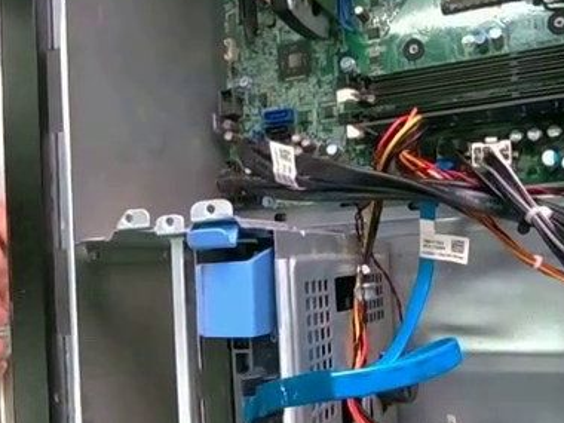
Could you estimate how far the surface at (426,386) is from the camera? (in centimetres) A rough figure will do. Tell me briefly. The surface at (426,386) sits 32 cm from the camera.
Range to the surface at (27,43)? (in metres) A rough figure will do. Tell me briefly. Along the camera's viewing axis, the surface at (27,43) is 0.23 m out.
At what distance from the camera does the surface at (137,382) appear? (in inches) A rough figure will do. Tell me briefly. Along the camera's viewing axis, the surface at (137,382) is 11 in out.
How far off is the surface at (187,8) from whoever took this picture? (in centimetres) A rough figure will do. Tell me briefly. In this image, the depth of the surface at (187,8) is roughly 35 cm.
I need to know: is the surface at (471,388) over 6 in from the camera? yes
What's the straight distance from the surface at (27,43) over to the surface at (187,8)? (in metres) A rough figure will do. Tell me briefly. The surface at (27,43) and the surface at (187,8) sit about 0.14 m from each other.
